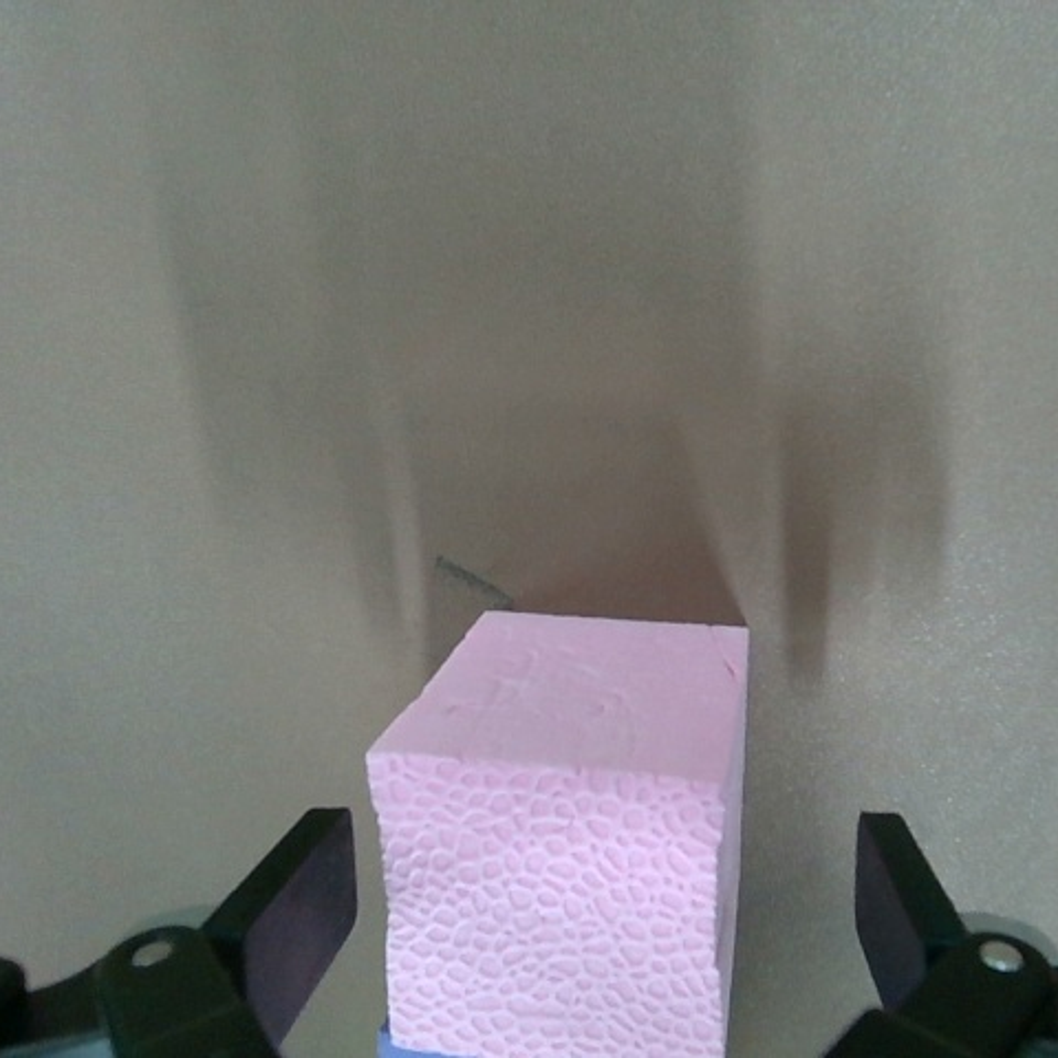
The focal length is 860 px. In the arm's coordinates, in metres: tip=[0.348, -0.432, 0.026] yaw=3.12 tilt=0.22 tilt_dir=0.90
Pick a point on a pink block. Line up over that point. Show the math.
Pink block: pixel (556, 783)
Going straight down, the gripper lands at: (605, 861)
Error right in the image ≈ -0.001 m
Error up in the image ≈ 0.033 m
Image right, in the arm's axes = (cos(yaw), sin(yaw)) = (cos(3.12), sin(3.12)) = (-1.000, 0.022)
Image up, in the arm's axes = (-sin(yaw), cos(yaw)) = (-0.022, -1.000)
Move = error right × image right + error up × image up = -0.001 × (-1.000, 0.022) + 0.033 × (-0.022, -1.000) = (0.000, -0.033) m
Target = tip + move = (0.348, -0.432) + (0.000, -0.033) = (0.348, -0.465) m
Length of the move = √(0.000² + (-0.033)²) = 0.033 m
Lined up before the move (within 0.02 m)? 0.033 ≥ 0.02, so no
